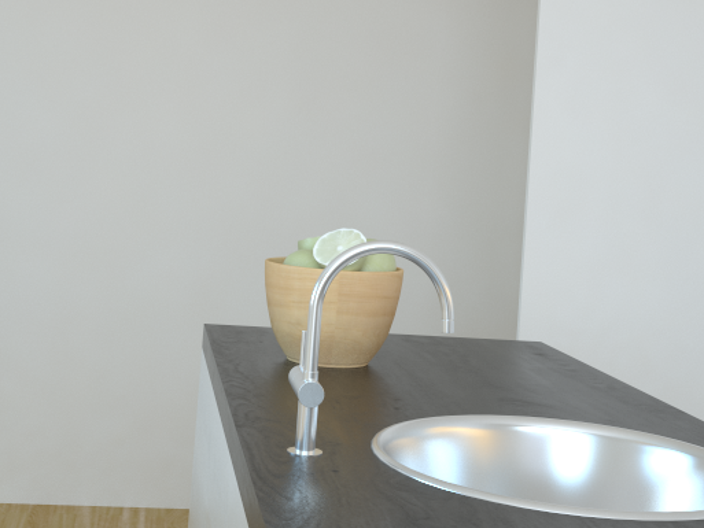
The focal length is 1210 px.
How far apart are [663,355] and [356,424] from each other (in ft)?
6.43

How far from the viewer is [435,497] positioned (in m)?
1.12

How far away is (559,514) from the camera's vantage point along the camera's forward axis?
109 cm

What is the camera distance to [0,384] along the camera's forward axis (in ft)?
14.0

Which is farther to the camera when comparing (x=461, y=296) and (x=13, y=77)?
(x=461, y=296)

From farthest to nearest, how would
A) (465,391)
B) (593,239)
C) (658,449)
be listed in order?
1. (593,239)
2. (465,391)
3. (658,449)

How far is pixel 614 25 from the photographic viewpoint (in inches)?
122

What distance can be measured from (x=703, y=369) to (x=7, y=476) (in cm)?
239

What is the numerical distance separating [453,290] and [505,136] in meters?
0.59

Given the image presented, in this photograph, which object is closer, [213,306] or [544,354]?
[544,354]

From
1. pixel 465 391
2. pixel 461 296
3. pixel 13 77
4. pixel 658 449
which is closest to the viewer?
pixel 658 449

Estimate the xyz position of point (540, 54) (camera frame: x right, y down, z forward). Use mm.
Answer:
(480, -533, 3063)

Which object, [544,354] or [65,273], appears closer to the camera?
[544,354]

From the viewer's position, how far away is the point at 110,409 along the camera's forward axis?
170 inches

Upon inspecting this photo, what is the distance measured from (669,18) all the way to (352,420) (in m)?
2.05

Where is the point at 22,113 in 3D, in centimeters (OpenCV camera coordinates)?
(-115, -52, 418)

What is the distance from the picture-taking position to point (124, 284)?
14.1ft

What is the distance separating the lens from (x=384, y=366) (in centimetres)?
181

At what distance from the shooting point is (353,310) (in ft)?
5.65

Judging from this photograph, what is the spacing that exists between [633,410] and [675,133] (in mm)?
1687

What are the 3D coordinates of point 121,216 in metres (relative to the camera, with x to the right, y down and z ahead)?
(-0.81, -0.17, 4.26)

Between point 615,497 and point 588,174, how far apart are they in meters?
1.76

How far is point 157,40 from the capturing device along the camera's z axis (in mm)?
4227
